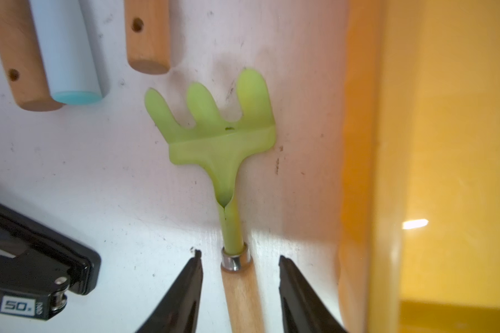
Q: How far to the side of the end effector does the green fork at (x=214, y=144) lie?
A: 0.6 in to the left
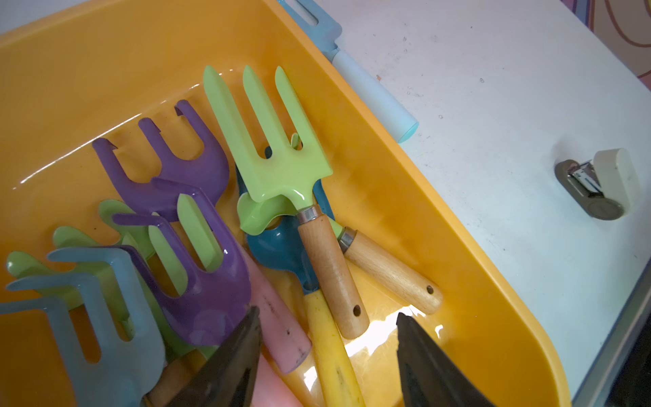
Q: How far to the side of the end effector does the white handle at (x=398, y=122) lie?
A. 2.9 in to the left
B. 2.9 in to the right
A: B.
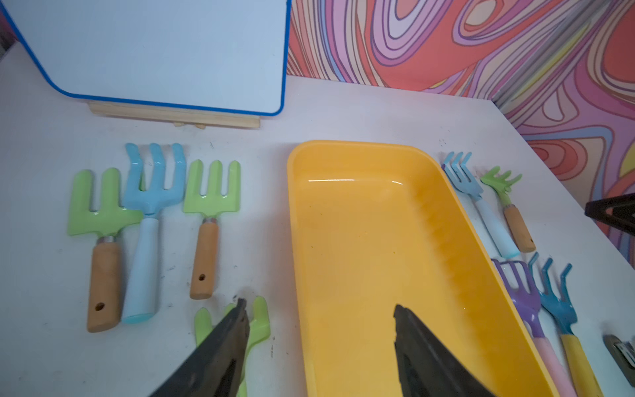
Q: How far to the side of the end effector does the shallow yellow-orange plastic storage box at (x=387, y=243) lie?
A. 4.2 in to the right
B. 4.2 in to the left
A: A.
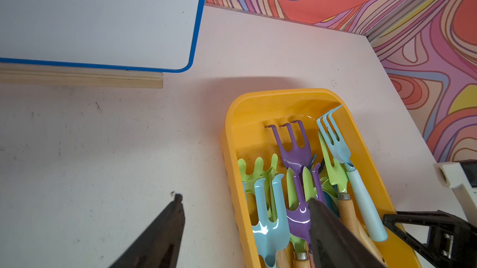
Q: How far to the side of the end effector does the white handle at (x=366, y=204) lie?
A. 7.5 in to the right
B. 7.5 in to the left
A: A.
